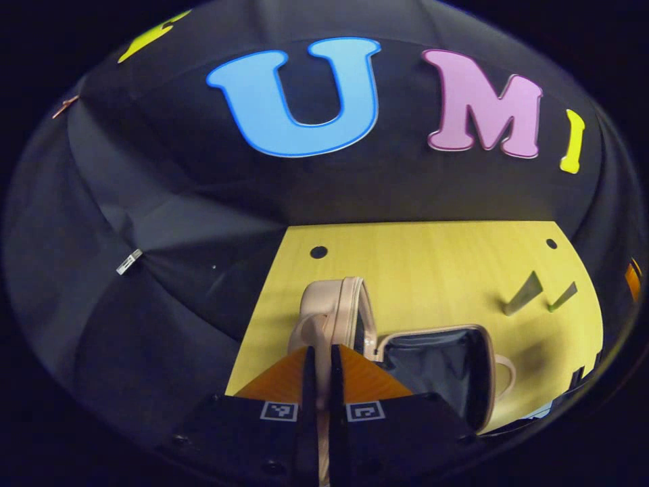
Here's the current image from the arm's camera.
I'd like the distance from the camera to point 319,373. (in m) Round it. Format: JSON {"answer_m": 0.10}
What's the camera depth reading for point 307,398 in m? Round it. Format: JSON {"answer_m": 0.07}
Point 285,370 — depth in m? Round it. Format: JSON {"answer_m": 0.10}
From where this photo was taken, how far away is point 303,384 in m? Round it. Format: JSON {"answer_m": 0.09}
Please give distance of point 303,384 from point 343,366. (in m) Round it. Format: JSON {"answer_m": 0.03}
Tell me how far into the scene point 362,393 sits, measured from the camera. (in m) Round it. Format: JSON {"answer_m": 0.08}
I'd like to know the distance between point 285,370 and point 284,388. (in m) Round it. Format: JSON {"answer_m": 0.02}
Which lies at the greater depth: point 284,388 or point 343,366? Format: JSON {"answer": "point 343,366"}
